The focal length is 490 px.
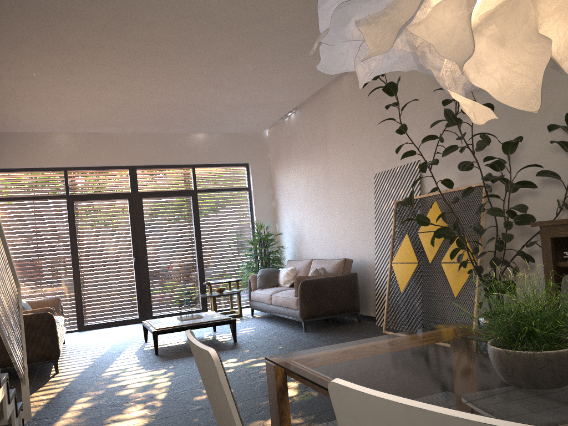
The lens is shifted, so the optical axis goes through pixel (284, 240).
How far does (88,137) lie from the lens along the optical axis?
28.7ft

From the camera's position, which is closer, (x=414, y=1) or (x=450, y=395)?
(x=414, y=1)

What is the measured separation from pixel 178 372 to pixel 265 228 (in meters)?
5.32

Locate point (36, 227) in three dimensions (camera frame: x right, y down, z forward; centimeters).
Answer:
(-429, -22, 853)

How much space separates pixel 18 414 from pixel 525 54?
3.73 metres

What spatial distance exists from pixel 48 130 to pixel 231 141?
330 centimetres

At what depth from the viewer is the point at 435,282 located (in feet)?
18.6

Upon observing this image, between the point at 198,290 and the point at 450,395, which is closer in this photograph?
the point at 450,395

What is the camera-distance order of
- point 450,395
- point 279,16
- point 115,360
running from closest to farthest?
point 450,395 < point 279,16 < point 115,360

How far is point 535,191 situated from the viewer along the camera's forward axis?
171 inches

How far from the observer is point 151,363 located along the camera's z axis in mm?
5487

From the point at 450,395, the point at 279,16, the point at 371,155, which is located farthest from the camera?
the point at 371,155

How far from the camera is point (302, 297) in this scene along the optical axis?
21.5ft

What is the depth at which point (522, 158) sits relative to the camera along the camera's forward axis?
443cm

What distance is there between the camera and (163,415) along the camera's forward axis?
11.9 feet

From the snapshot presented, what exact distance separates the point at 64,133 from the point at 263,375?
632cm

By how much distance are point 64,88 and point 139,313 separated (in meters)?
4.31

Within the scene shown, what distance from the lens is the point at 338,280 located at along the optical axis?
22.1ft

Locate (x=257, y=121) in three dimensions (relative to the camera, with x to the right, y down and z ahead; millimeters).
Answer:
(-480, -2111, 8768)

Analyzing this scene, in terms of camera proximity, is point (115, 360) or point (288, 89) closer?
point (115, 360)

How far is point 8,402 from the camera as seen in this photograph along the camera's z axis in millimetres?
3150

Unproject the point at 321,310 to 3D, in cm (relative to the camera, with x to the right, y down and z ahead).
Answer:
(51, 95, 661)

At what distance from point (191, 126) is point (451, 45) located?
790 cm
